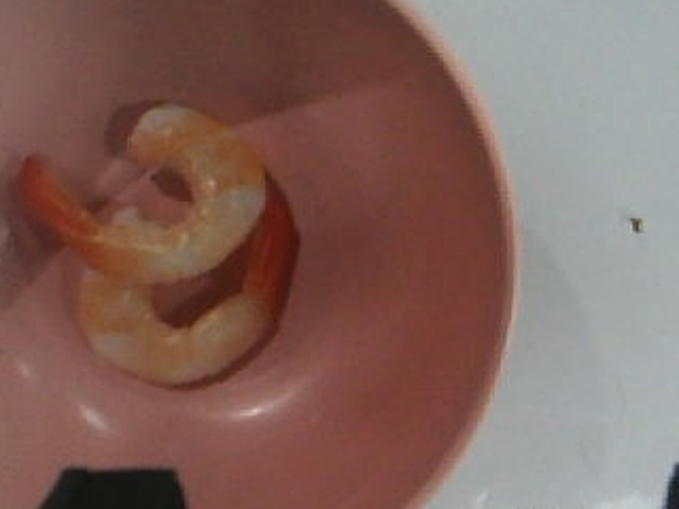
Guess how far the spot at <643, 507> is from the lens. In centimetres, please. No need to be exact.
Answer: 25 cm
Compute the depth of the spot at <412, 391> in camera coordinates. In centimetres, please. No need to be exact.
Answer: 22 cm
what is distance of the spot at <168, 238> to the camera
In centimetres, please. No need to be exact.
Answer: 24 cm
Camera distance of the spot at <15, 213>, in centimetres? No need to be exact.
Answer: 25 cm
